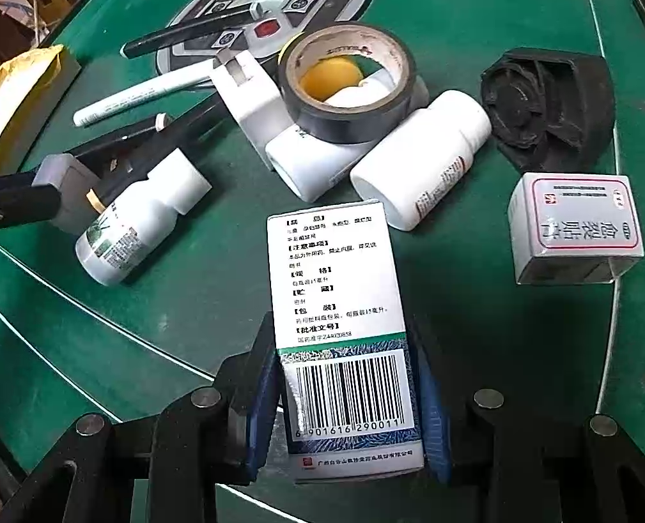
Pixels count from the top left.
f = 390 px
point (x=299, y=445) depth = 0.091 metres.
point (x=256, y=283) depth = 0.179 metres.
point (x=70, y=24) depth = 0.412 metres.
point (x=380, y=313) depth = 0.098 metres.
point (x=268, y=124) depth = 0.167 metres.
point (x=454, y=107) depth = 0.148 metres.
